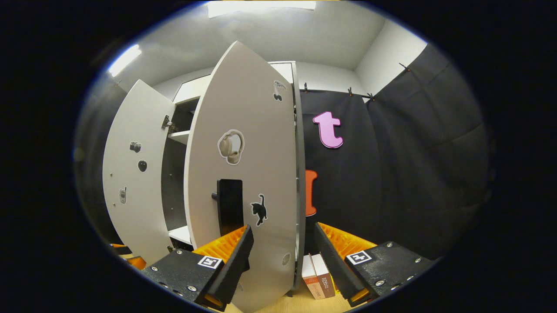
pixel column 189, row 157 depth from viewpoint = 0.131 m
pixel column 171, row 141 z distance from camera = 0.454 m
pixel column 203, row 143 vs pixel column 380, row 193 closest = Pixel column 203, row 143
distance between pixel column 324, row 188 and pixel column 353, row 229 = 0.368 m
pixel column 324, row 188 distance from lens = 0.766 m
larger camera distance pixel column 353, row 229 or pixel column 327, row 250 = Pixel column 353, row 229
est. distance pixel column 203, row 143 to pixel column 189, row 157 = 0.028 m
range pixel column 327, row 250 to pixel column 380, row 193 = 0.868 m
